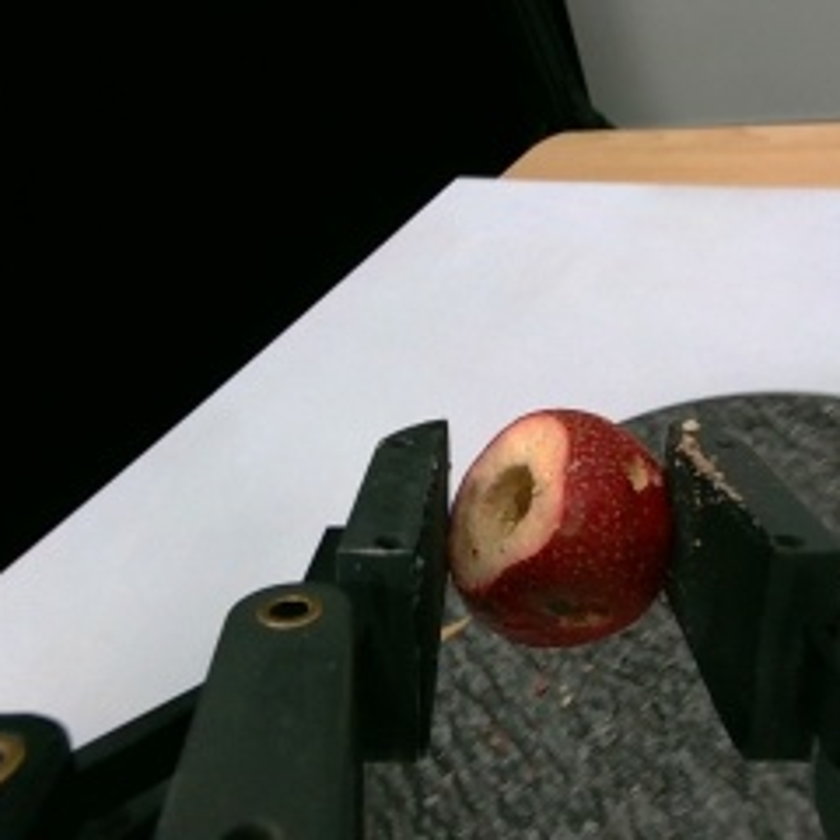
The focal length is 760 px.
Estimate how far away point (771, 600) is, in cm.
7.1
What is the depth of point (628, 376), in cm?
33.9
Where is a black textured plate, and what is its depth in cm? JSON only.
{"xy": [582, 750], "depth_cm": 21.8}
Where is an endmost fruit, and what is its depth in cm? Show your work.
Position in the image: (558, 523)
Endpoints: (560, 411), (560, 645)
Apparent size = 645 - 411 = 234 px
Real size ≈ 2.9 cm
Depth = focal length * real size / apparent size = 760 * 2.9 / 234 = 9.4 cm
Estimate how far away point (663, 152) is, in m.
0.505
